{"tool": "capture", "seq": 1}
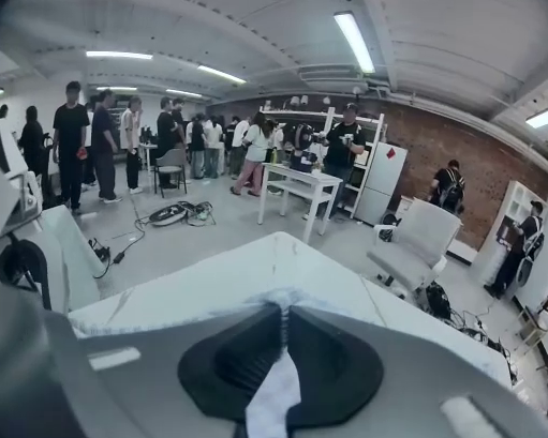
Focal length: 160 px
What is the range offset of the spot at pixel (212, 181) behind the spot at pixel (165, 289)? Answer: approximately 3.51 m
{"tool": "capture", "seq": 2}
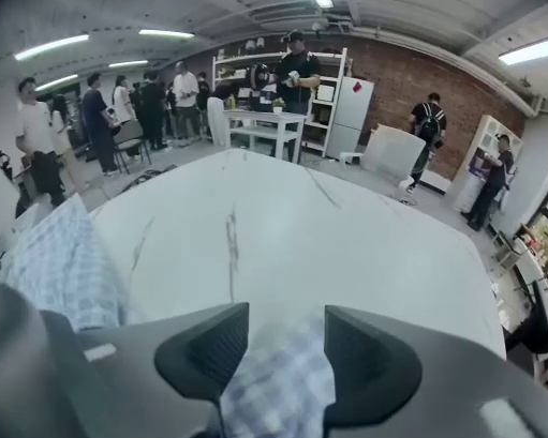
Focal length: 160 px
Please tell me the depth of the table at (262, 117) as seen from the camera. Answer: approximately 1.41 m
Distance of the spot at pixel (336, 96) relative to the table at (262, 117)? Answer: approximately 1.83 m
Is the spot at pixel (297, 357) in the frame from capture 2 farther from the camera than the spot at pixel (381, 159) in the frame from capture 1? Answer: no
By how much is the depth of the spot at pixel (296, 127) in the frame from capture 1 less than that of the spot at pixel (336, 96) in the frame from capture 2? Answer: 0.79 m
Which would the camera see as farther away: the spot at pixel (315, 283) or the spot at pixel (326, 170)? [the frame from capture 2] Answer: the spot at pixel (326, 170)
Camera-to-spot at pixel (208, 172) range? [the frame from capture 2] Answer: approximately 0.34 m
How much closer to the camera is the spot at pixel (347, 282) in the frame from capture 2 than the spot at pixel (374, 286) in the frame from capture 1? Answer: 0.14 m
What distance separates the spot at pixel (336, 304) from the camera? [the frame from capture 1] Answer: approximately 0.25 m
